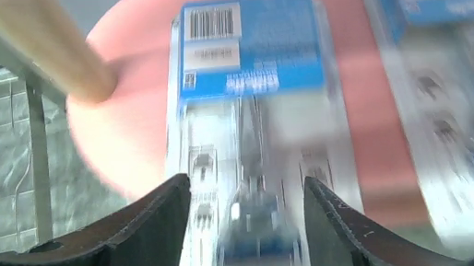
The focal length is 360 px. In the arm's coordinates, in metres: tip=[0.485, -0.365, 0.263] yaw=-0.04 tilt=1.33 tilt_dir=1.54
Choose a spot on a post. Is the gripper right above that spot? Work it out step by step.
Post: pixel (51, 42)
Spot straight below the gripper: (252, 211)
Error right in the picture ≈ -0.098 m
Error up in the picture ≈ 0.070 m
Picture right, in the arm's axes = (cos(yaw), sin(yaw)) = (cos(-0.04), sin(-0.04)) = (0.999, -0.040)
Picture up, in the arm's axes = (-sin(yaw), cos(yaw)) = (0.040, 0.999)
Move = error right × picture right + error up × picture up = -0.098 × (0.999, -0.040) + 0.070 × (0.040, 0.999) = (-0.095, 0.074) m
Target = tip + move = (0.485, -0.365) + (-0.095, 0.074) = (0.390, -0.291) m
Length of the move = √((-0.095)² + 0.074²) = 0.120 m
Lined up (within 0.02 m)? 0.120 ≥ 0.02, so no
